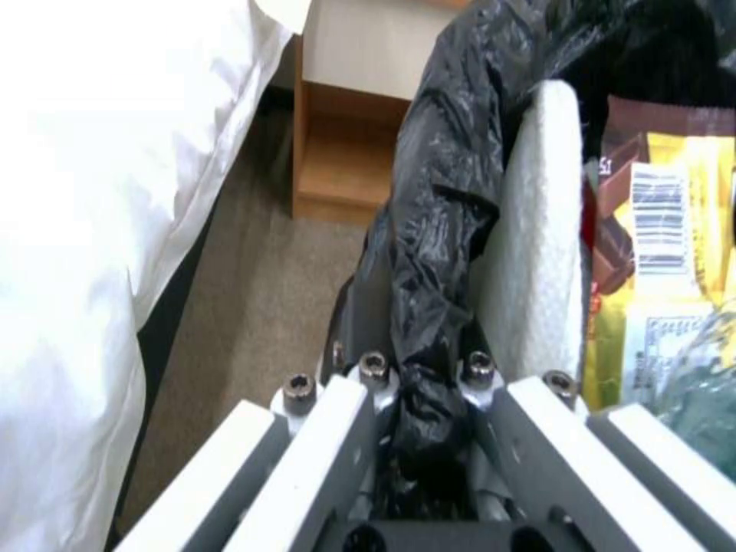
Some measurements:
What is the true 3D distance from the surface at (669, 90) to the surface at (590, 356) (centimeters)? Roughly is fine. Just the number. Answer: 9
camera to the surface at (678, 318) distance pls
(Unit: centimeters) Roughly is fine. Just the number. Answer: 14
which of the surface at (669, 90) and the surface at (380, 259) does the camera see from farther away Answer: surface at (669, 90)
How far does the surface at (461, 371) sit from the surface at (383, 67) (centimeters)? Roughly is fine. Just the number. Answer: 69
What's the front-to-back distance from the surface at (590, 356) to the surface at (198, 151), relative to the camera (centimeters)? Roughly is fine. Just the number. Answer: 18
